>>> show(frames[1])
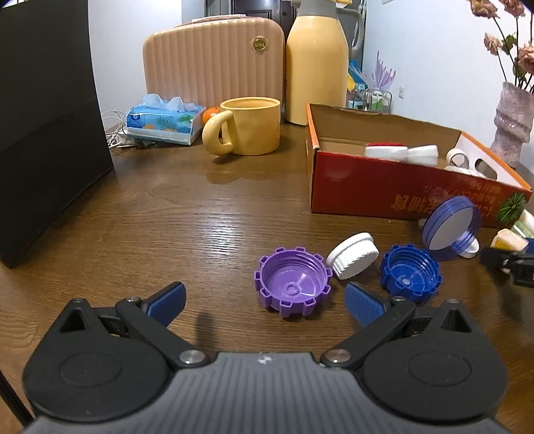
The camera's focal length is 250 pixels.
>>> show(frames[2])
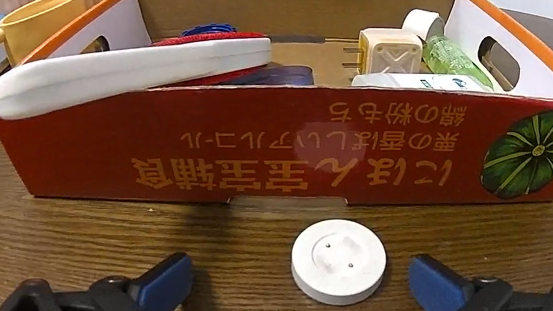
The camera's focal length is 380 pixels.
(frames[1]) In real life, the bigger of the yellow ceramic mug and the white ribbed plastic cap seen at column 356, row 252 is the yellow ceramic mug.
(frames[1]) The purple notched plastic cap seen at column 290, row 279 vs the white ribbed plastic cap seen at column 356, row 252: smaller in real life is the white ribbed plastic cap.
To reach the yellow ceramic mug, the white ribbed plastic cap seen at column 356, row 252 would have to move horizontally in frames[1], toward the left.
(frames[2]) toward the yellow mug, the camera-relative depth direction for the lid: farther
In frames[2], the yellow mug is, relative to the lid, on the left.
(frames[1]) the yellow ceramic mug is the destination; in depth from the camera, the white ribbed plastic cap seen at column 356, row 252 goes farther
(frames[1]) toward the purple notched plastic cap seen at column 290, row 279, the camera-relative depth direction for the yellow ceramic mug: closer
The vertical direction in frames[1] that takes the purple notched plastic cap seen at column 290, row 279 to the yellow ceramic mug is up.
